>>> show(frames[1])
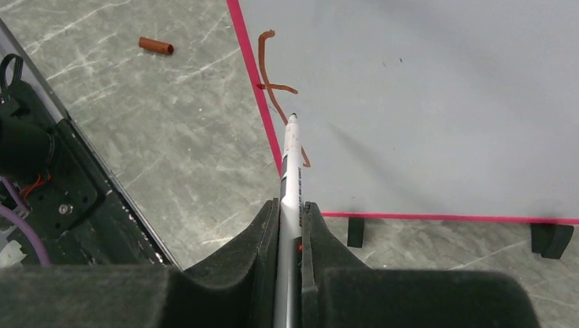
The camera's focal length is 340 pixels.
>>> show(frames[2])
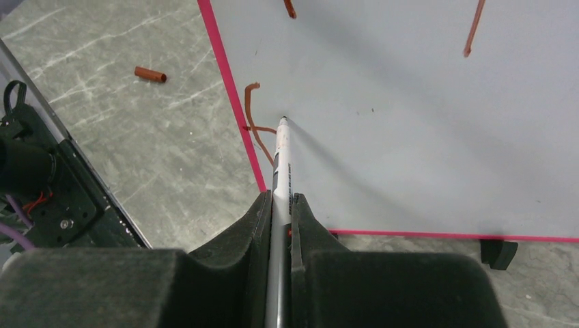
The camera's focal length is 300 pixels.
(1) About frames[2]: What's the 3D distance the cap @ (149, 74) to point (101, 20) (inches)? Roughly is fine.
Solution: approx. 5in
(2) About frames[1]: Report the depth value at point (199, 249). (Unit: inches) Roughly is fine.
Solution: approx. 13in
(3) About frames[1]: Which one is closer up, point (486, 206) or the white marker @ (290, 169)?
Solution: the white marker @ (290, 169)
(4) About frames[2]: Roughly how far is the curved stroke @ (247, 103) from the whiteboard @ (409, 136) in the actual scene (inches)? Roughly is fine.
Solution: approx. 4in
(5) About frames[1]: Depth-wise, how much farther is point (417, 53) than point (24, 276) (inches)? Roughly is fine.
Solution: approx. 5in
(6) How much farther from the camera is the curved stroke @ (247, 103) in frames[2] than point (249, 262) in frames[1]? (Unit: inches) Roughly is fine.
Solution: 4in
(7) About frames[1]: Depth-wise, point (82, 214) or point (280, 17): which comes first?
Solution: point (280, 17)
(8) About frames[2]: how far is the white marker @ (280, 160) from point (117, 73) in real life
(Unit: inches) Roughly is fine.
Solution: approx. 14in
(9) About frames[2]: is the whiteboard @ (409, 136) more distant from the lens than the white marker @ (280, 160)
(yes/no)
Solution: yes
